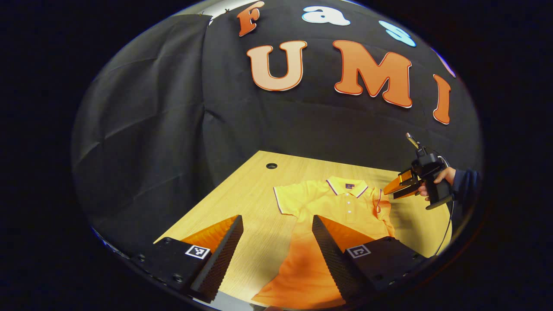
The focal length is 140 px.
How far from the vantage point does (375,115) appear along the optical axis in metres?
0.488

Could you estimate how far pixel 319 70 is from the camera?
1.567ft

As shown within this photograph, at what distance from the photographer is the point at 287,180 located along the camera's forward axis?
23.69 inches

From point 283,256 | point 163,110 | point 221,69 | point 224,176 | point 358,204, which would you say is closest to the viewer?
point 283,256

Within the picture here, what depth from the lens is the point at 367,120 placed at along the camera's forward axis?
0.525 m

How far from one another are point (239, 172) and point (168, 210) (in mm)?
557

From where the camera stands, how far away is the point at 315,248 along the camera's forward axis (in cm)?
28.4

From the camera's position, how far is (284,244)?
31.0cm

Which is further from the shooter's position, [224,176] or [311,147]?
[224,176]

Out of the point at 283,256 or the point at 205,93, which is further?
the point at 205,93

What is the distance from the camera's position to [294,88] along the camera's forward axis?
581 mm

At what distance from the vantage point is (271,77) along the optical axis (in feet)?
1.919

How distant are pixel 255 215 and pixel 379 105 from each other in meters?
0.726

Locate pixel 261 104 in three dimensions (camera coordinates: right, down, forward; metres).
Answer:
(-0.084, -0.341, 0.716)

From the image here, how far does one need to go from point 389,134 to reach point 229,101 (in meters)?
0.893

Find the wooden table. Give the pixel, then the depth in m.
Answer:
(242,189), 0.543 m

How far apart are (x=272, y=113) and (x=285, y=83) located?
0.202 m

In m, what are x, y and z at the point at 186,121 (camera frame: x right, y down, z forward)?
(-0.517, -0.243, 0.653)

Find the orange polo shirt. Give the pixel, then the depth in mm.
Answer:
(341, 203), 434 mm
